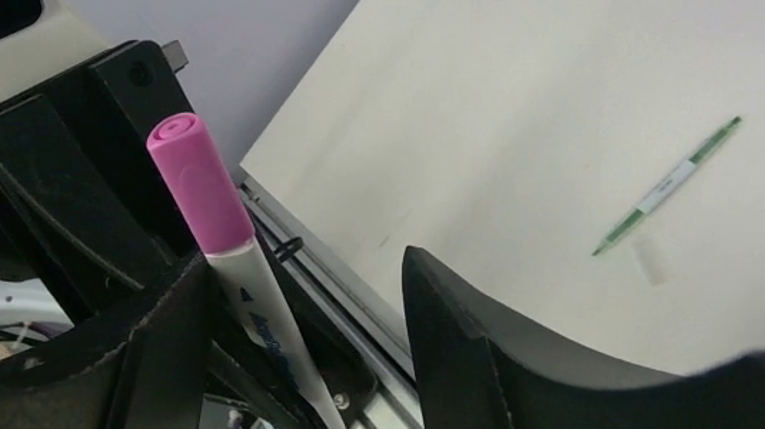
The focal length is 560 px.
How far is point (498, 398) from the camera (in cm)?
7.3
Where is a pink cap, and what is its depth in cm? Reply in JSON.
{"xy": [182, 146], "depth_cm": 10.9}
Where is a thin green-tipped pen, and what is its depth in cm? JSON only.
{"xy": [674, 180], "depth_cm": 40.3}
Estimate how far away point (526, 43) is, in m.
0.541
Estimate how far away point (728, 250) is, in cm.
36.5
